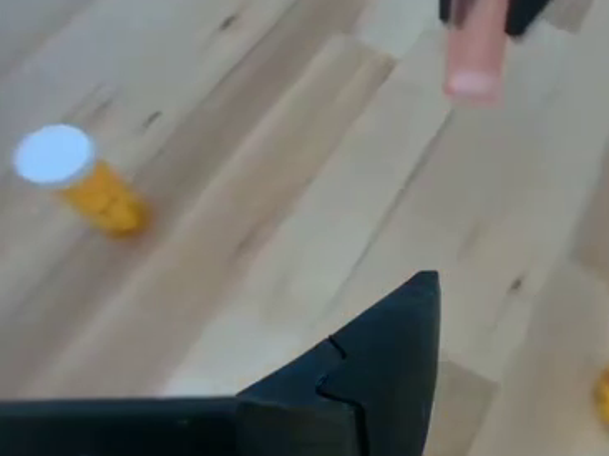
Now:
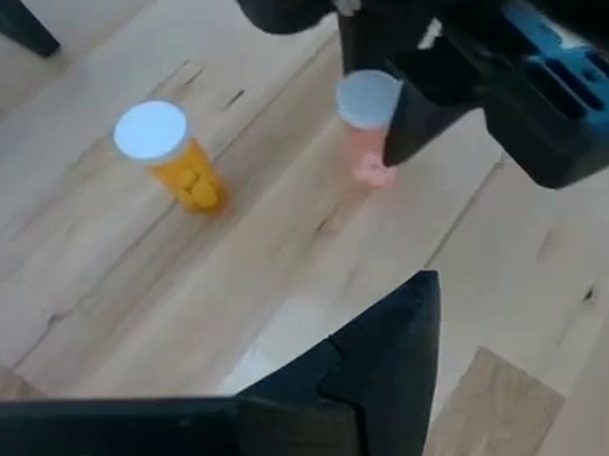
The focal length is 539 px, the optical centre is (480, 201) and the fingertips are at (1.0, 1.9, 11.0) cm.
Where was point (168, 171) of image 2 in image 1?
[78, 195]
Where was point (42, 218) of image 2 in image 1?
out of view
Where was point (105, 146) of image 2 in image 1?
[10, 177]
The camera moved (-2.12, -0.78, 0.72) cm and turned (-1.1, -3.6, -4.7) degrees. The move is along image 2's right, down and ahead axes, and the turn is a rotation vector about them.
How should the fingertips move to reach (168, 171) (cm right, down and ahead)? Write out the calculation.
Match in image 1: (78, 195)
Lens distortion: small
With the camera's turn undone = (78, 195) rotated by (1.1, 3.6, 4.7) degrees = (130, 155)
Shift in x = 130 - 168 = -38 px
Pixels from centre = 130 - 480 = -350 px
Depth = (focal length * move right - pixels from centre * move ahead) / shift = (539 * (-2.12) - (-350) * 0.72) / (-38) = (-1142.68 - (-252)) / (-38) = -890.68 / (-38) = 23.4 cm
Right of the camera ≈ -13.7 cm
Down from the camera ≈ -1.3 cm
Offset = (right, down, depth) - fingertips = (-13.7, -1.3, 23.4) - (1.0, 1.9, 11.0) = (-14.7, -3.2, 12.4) cm
Is that point where the fingertips would close? no
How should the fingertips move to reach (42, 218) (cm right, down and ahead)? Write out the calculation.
Match in image 1: out of view, so can't triangulate
Estimated depth ≈ 25.2 cm
Right of the camera ≈ -20.8 cm
Down from the camera ≈ 0.8 cm
Offset = (right, down, depth) - fingertips = (-20.8, 0.8, 25.2) - (1.0, 1.9, 11.0) = (-21.8, -1.1, 14.2) cm
Is that point where the fingertips would close? no
